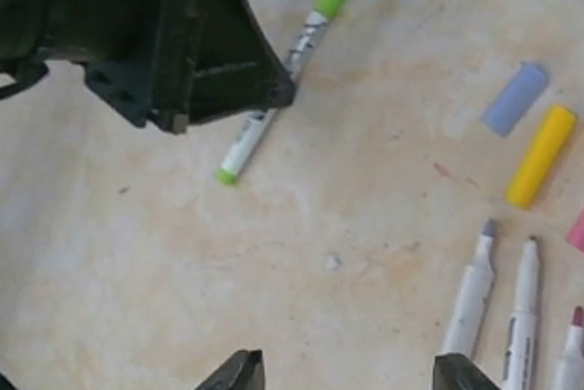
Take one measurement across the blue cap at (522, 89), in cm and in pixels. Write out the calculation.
Real size: about 3.2 cm
Edge pixels: (491, 130), (541, 66)
Apparent size = sqrt((541 - 491)^2 + (130 - 66)^2) = 81 px
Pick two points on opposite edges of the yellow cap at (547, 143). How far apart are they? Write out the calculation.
Real size: about 4.1 cm
Edge pixels: (514, 205), (566, 110)
Apparent size = sqrt((566 - 514)^2 + (205 - 110)^2) = 108 px
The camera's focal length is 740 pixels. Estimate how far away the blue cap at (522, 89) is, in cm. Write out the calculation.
Distance = focal length * real size / apparent size = 740 * 3.2 / 81 = 29.2 cm
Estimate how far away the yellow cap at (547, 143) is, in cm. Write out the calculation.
Distance = focal length * real size / apparent size = 740 * 4.1 / 108 = 28.1 cm
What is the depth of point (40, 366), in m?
0.457
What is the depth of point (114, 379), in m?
0.418
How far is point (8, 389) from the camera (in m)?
0.472
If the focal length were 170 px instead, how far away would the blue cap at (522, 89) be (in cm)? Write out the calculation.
Distance = focal length * real size / apparent size = 170 * 3.2 / 81 = 6.7 cm
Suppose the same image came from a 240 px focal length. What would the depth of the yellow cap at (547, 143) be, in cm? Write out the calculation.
Distance = focal length * real size / apparent size = 240 * 4.1 / 108 = 9.1 cm
